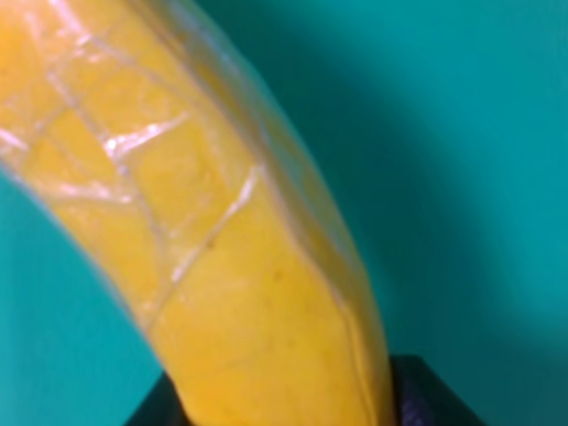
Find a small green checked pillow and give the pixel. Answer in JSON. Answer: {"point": null}
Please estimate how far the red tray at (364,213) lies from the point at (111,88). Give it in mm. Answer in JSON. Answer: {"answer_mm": null}
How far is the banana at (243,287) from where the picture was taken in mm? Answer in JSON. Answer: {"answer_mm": 91}
